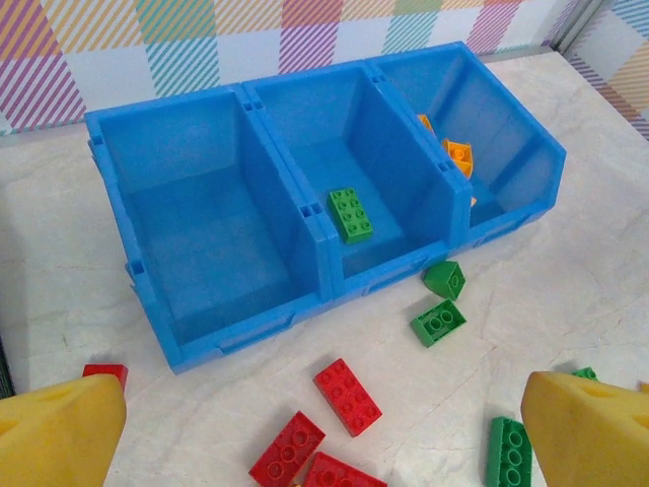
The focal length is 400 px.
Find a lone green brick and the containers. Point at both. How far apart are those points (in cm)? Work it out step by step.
Lone green brick: pixel (352, 214), depth ≈ 46.4 cm
Containers: pixel (233, 335), depth ≈ 34.0 cm
Difference across the image ≈ 15.8 cm
Depth difference = 46.4 − 34.0 = 12.4 cm
Distance = √(difference across the image² + depth difference²) = √(15.8² + 12.4²) = 20.1 cm
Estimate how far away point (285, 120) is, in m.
0.477
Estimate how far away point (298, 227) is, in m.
0.359
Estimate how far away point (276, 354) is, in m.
0.393
